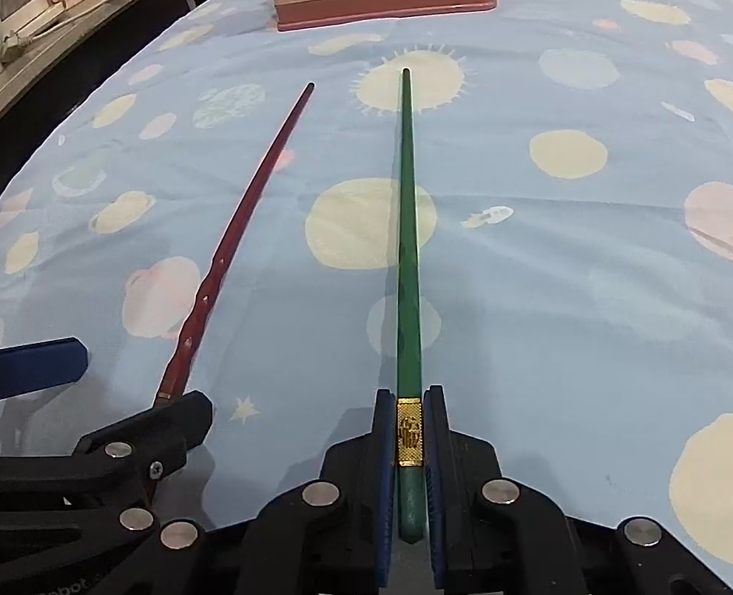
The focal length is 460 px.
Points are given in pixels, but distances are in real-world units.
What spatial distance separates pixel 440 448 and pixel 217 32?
1.462 ft

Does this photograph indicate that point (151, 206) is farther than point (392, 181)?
Yes

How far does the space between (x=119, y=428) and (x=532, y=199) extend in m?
0.16

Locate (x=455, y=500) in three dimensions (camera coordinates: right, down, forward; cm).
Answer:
(1.5, 3.6, 7.4)

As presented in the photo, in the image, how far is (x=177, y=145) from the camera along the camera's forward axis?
0.832 feet

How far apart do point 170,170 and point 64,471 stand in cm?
19.8

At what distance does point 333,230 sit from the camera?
0.591 ft

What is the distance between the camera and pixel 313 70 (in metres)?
0.27

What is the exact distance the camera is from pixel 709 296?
0.12m

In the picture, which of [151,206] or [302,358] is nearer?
[302,358]

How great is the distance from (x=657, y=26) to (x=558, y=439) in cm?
31.6

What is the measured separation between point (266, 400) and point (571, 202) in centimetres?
13.3

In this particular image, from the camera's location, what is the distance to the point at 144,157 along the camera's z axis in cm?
25.6

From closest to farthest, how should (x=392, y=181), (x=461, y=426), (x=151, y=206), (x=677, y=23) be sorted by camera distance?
(x=461, y=426), (x=392, y=181), (x=151, y=206), (x=677, y=23)

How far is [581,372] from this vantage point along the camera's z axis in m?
0.12

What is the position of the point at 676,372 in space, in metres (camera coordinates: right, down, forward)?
(0.094, 0.024, 0.115)

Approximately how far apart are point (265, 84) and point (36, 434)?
24.3cm

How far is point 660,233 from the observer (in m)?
0.14

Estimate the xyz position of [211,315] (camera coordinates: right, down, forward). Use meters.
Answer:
(-0.059, 0.007, 0.168)

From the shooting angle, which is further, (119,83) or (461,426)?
(119,83)

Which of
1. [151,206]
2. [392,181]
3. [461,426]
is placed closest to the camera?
[461,426]

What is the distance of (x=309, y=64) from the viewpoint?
0.28 m

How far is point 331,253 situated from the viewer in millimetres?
173
